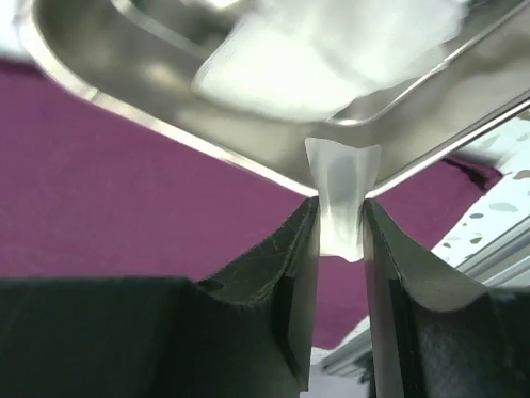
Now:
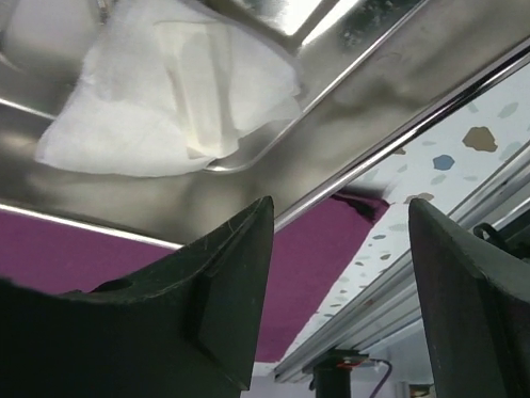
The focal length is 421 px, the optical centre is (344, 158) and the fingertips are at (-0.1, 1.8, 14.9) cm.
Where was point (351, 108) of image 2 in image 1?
[492, 62]
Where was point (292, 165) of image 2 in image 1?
[416, 122]
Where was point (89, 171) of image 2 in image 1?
[234, 105]
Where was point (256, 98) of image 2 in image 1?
[407, 41]
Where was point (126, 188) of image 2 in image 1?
[261, 127]
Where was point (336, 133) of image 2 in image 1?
[469, 89]
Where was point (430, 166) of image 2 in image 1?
out of view
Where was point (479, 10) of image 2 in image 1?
out of view
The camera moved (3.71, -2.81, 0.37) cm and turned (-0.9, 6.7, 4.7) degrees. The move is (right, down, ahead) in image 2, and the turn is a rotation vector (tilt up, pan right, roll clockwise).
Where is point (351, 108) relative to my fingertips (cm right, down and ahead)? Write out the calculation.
Same point in image 1: (492, 62)
Lens distortion: small
With the camera's turn undone = (492, 62) rotated by (0.9, -6.7, -4.7) degrees = (431, 49)
Shift in x = 431 - 351 = 80 px
Pixels from centre = 431 - 344 = 87 px
Depth = (focal length × move right - pixels from centre × move ahead) / shift = (421 × 3.71 - 87 × 0.37) / 80 = (1561.91 - 32.19) / 80 = 1529.72 / 80 = 19.1 cm
Right of the camera = (x - centre x) × depth / focal length = (351 - 344) × 19.1 / 421 = 0.3 cm
Down from the camera = (y - centre y) × depth / focal length = (108 - 158) × 19.1 / 421 = -2.3 cm
Offset = (right, down, depth) - fingertips = (0.3, -2.3, 19.1) - (-0.1, 1.8, 14.9) = (0.4, -4.1, 4.2) cm
Between the fingers? no
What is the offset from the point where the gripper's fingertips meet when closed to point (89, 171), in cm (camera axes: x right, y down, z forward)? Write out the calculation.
Same point in image 1: (234, 105)
Lens distortion: small
With the camera's turn undone = (234, 105) rotated by (0.9, -6.7, -4.7) degrees = (175, 108)
Shift in x = 175 - 89 = 86 px
Pixels from centre = 175 - 344 = -169 px
Depth = (focal length × move right - pixels from centre × move ahead) / shift = (421 × 3.71 - (-169) × 0.37) / 86 = (1561.91 - (-62.53)) / 86 = 1624.44 / 86 = 18.9 cm
Right of the camera ≈ -11.7 cm
Down from the camera ≈ 0.6 cm
Offset = (right, down, depth) - fingertips = (-11.7, 0.6, 18.9) - (-0.1, 1.8, 14.9) = (-11.6, -1.2, 4.0) cm
Between the fingers? no
